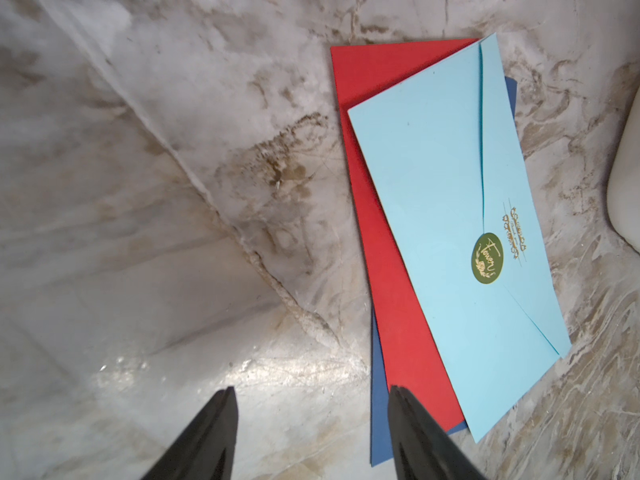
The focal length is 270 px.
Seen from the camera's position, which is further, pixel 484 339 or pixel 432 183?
pixel 484 339

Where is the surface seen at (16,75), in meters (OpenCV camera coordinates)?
(-0.104, -0.053, 0.091)

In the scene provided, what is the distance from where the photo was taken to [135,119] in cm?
10.5

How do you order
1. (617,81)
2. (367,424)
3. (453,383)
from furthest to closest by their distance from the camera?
(617,81), (453,383), (367,424)

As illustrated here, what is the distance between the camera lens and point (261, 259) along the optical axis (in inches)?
4.97

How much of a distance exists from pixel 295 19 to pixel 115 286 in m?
0.13

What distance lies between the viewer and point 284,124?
12.7cm

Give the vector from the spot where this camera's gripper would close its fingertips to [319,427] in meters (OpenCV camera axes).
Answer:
(0.002, 0.041, 0.049)

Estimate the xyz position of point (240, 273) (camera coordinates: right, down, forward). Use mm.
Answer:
(-37, 15, 123)

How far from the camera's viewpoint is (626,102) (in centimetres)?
23.6

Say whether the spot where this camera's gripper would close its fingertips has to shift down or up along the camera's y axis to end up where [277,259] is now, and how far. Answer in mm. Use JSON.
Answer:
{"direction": "up", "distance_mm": 44}

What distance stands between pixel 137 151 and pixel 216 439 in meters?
0.10

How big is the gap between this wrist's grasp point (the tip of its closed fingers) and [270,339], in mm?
43

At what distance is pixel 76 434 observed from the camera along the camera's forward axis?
0.332ft

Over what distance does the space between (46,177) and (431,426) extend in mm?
147

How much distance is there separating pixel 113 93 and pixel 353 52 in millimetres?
107

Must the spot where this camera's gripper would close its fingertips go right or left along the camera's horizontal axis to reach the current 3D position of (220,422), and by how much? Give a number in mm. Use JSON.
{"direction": "left", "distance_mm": 27}

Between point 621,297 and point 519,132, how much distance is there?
0.20 metres

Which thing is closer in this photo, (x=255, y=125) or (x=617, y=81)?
(x=255, y=125)

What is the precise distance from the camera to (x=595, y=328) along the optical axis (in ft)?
0.80

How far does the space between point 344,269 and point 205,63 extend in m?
0.11

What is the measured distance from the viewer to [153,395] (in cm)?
11.1

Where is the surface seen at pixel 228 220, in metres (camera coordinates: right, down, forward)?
(-0.041, -0.008, 0.120)

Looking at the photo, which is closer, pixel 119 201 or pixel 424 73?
pixel 119 201

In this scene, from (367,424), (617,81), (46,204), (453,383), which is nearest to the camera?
(46,204)

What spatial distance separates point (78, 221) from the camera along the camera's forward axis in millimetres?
99

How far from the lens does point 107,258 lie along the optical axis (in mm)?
103
